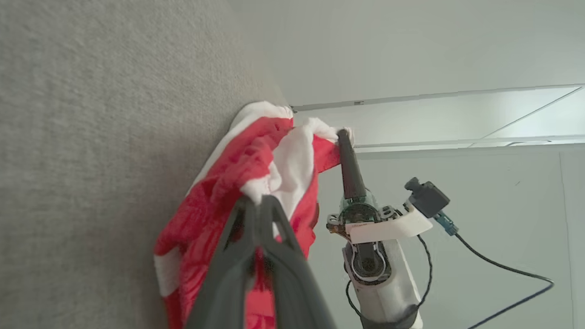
Along the viewing direction, how far away is pixel (132, 160) in meters? A rough figure will do. Leave out the unit.
0.11
How much distance separates the camera from pixel (194, 0) in meters? A rough figure will do. Leave out the unit.
0.19
Which one is more in the foreground, pixel (40, 91) or pixel (247, 0)?
pixel (40, 91)
Determine whether pixel (48, 245) is positioned farther from the camera than pixel (191, 111). True or false?
False
Would you say pixel (172, 64) lies more than 0.06 m from where the camera is? True or false?
True
